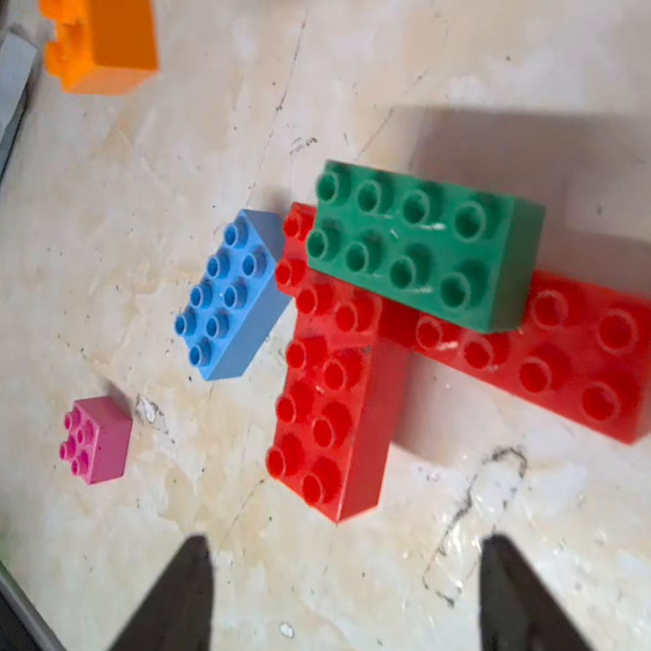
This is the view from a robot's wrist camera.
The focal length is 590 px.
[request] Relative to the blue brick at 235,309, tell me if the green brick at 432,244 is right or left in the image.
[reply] right
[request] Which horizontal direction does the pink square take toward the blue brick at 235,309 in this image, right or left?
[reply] right
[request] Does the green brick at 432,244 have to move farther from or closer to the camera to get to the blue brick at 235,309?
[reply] farther
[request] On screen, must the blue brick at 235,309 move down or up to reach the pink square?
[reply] down
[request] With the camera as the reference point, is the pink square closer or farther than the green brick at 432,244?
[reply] farther
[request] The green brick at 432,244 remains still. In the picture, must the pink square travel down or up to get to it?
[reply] up
